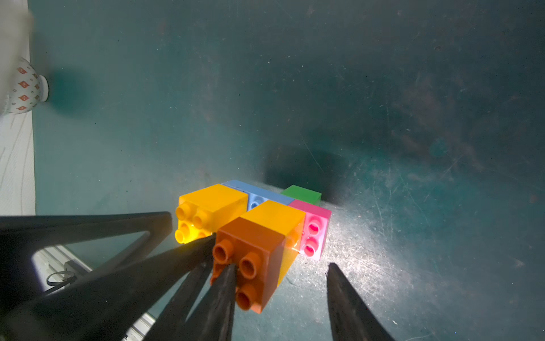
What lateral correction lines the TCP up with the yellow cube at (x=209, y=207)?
Left 4 centimeters.
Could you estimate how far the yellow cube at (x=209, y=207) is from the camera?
11 centimeters.
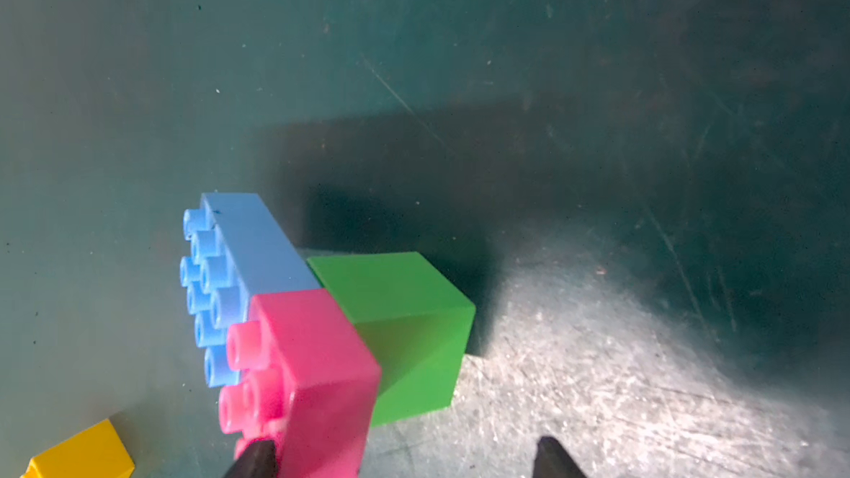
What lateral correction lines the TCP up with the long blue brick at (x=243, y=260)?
Left 4 centimeters.
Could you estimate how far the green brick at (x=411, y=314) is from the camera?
13 centimeters.
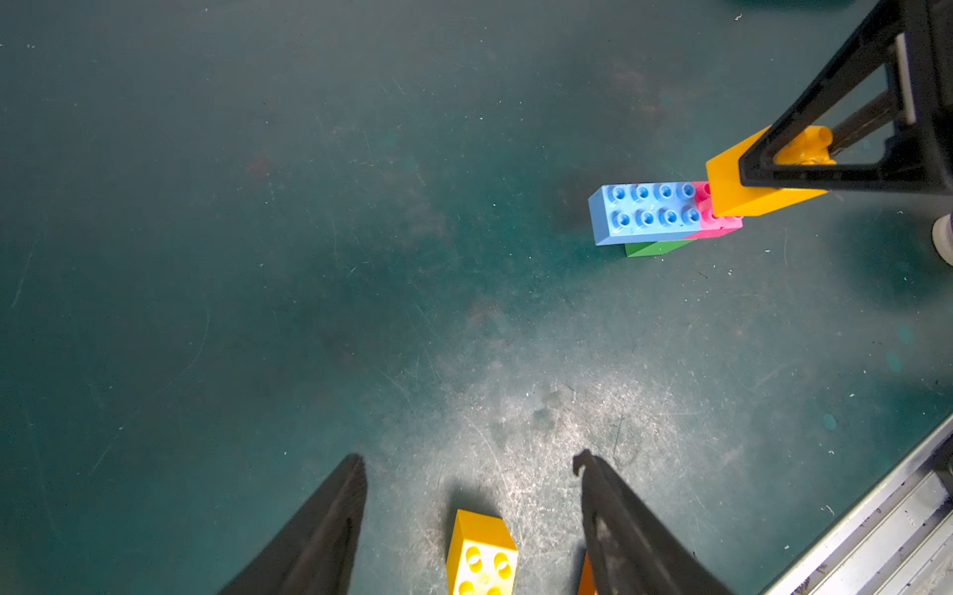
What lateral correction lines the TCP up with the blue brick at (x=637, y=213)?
Right 10 centimeters.
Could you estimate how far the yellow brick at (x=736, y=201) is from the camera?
18 centimeters.
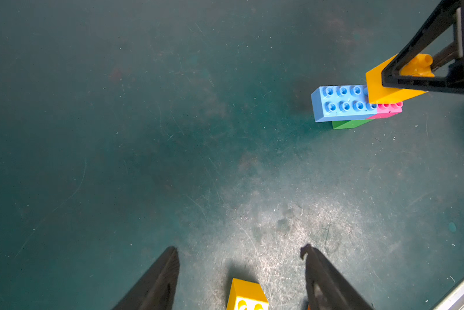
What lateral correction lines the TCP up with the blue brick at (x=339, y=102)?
Right 10 centimeters.
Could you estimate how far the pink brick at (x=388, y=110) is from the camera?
21 centimeters.
